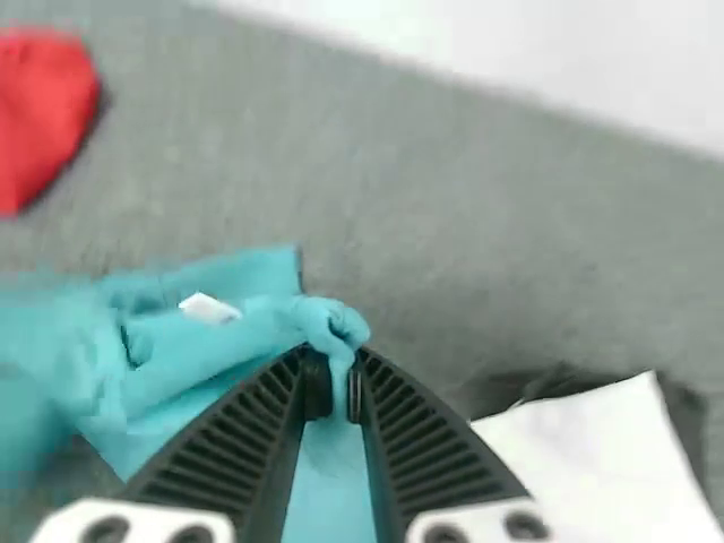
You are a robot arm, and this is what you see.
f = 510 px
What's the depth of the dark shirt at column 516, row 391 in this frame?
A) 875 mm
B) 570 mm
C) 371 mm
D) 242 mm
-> C
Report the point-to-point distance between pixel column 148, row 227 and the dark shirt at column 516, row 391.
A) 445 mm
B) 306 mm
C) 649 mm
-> B
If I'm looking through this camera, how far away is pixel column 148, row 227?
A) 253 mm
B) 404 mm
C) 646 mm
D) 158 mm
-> B
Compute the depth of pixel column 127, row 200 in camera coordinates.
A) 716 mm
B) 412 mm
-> B
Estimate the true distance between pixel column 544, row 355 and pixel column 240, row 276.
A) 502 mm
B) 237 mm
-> B
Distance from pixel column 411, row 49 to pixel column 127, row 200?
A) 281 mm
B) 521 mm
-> A
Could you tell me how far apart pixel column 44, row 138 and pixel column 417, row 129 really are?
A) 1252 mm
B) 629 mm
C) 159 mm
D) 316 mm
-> D
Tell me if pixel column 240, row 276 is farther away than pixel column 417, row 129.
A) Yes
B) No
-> B
